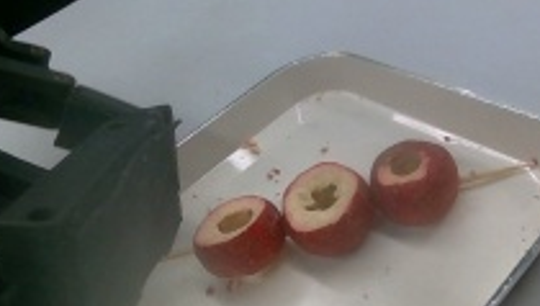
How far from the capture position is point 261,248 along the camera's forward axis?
0.618ft

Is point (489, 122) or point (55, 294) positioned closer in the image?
point (55, 294)

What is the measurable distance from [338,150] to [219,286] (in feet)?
0.24

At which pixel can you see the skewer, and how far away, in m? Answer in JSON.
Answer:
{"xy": [497, 176], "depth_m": 0.191}

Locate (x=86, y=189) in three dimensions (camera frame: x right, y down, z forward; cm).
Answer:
(-2.2, 0.4, 7.3)

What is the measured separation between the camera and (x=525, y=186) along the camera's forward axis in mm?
183

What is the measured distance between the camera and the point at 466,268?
17.1cm

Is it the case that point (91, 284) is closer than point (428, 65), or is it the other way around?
point (91, 284)

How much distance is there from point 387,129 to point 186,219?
0.297 ft

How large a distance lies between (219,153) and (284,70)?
0.167 ft

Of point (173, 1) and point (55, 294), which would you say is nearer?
point (55, 294)

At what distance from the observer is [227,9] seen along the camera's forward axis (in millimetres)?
392

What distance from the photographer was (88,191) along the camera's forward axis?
0.236ft

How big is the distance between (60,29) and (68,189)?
443 mm

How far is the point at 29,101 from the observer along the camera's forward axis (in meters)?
0.21

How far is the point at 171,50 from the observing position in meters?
0.37

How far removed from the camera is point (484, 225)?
0.586 feet

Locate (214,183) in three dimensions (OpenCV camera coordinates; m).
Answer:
(-0.023, 0.013, 0.248)
